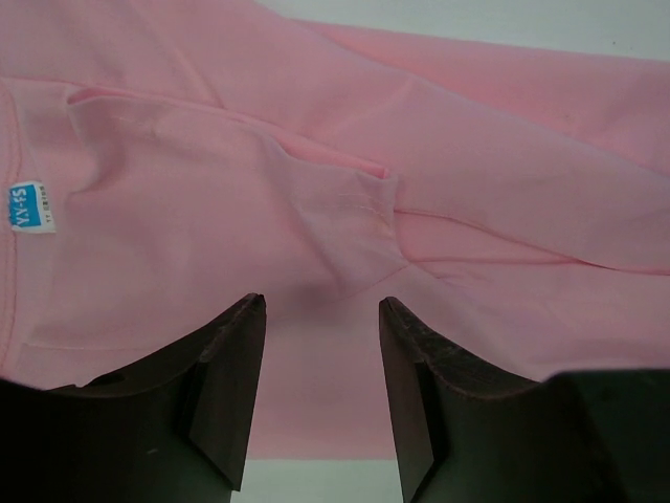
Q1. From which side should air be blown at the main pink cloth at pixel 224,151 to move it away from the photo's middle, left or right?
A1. Right

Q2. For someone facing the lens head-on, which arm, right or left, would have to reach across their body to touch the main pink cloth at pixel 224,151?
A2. Left

